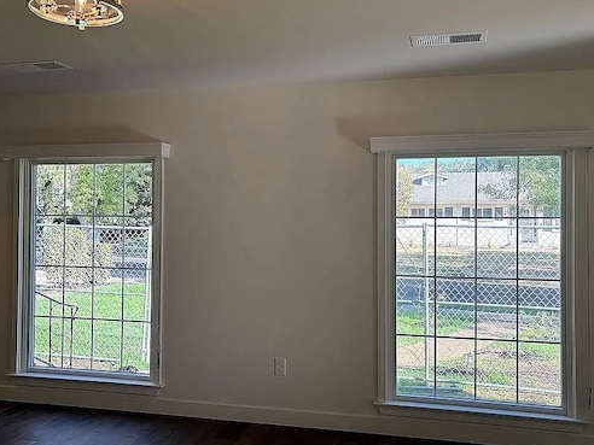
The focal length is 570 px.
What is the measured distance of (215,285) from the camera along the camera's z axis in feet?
13.7

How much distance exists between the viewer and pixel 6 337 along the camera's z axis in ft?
15.1

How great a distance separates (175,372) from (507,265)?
98.2 inches

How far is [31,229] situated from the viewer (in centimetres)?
460

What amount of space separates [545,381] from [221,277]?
2303mm

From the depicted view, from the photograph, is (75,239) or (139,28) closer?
(139,28)

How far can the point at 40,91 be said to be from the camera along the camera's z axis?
4325 mm

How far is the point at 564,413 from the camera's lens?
3.64m

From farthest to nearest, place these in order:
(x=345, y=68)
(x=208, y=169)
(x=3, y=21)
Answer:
(x=208, y=169) > (x=345, y=68) > (x=3, y=21)

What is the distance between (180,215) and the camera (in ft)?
13.9

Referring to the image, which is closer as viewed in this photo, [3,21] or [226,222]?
[3,21]

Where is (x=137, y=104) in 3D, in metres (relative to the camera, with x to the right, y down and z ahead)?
(-1.21, -0.90, 4.30)

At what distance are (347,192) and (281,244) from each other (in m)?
0.59

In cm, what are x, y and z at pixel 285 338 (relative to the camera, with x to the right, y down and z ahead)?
(-8, 82, 406)

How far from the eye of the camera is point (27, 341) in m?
4.60

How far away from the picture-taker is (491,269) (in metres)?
3.80

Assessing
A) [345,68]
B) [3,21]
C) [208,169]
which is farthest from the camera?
[208,169]

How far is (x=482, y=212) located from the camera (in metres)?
3.79

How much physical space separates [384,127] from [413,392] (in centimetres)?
183

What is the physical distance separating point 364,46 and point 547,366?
2.38 meters

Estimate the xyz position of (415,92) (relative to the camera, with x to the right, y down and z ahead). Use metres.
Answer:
(0.81, -0.88, 3.81)

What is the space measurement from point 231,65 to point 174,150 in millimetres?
980

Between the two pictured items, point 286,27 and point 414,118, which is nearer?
point 286,27
